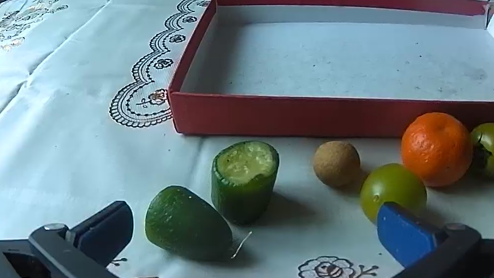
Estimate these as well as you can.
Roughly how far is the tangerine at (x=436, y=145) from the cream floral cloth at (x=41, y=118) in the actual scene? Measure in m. 0.291 m.
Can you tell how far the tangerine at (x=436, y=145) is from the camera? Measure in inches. 7.3 in.
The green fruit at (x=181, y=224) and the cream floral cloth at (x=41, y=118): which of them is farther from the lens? The cream floral cloth.
